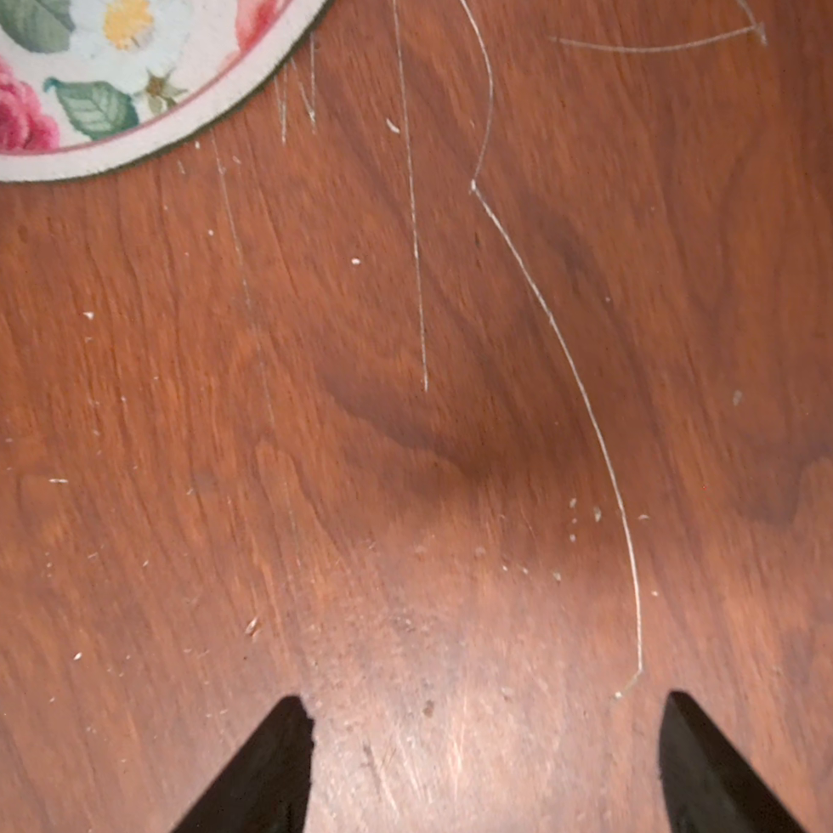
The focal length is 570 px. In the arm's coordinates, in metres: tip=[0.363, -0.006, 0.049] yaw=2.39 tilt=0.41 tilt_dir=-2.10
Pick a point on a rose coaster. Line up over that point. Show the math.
Rose coaster: at (25, 39)
Spot straight below the gripper: (512, 627)
Offset right in the image: about -0.115 m
Offset up in the image: about 0.127 m
Image right, in the arm's axes = (cos(yaw), sin(yaw)) = (cos(2.39), sin(2.39)) = (-0.731, 0.683)
Image up, in the arm's axes = (-sin(yaw), cos(yaw)) = (-0.683, -0.731)
Move = offset right * image right + offset up * image up = -0.115 * (-0.731, 0.683) + 0.127 * (-0.683, -0.731) = (-0.003, -0.171) m
Goal = tip + move = (0.363, -0.006) + (-0.003, -0.171) = (0.360, -0.177) m
Length of the move = sqrt((-0.003)^2 + (-0.171)^2) = 0.171 m
Lined up to begin with (within 0.02 m)? 0.171 >= 0.02, so no
